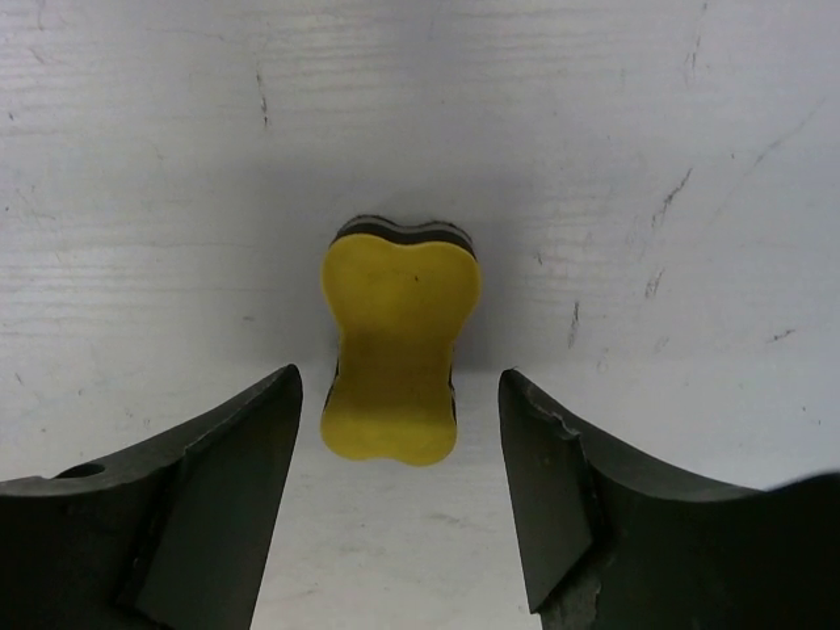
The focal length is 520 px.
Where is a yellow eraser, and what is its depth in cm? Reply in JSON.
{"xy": [400, 285], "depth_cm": 13.1}
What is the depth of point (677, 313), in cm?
15.9
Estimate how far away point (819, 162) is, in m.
0.137
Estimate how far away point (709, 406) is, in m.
0.177
